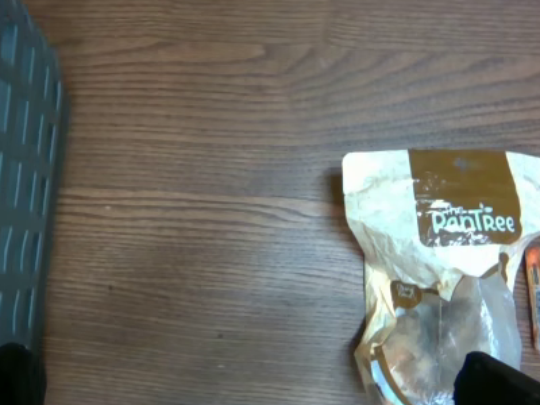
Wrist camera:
the brown Pantree pouch @ (450, 208) lateral offset from jaws:
12.8 cm right
the brown Pantree pouch @ (450, 208) along-axis offset from the jaw tips:
17.8 cm
